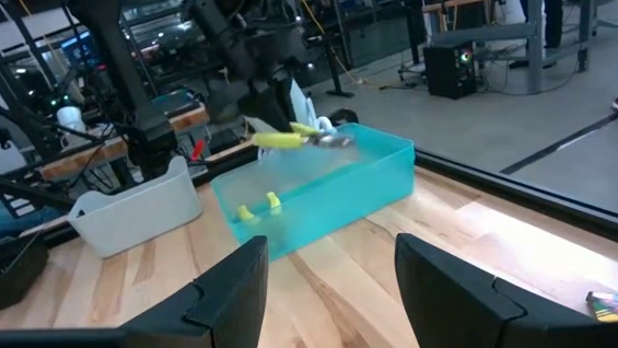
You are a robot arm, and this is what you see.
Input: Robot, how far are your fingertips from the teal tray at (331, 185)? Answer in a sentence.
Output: The gap is 12.2 in.
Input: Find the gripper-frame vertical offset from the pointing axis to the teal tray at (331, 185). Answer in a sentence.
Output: It's 3.2 in down.
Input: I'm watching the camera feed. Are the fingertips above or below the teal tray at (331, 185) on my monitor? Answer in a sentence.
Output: The fingertips appear below the teal tray at (331, 185) in the picture.
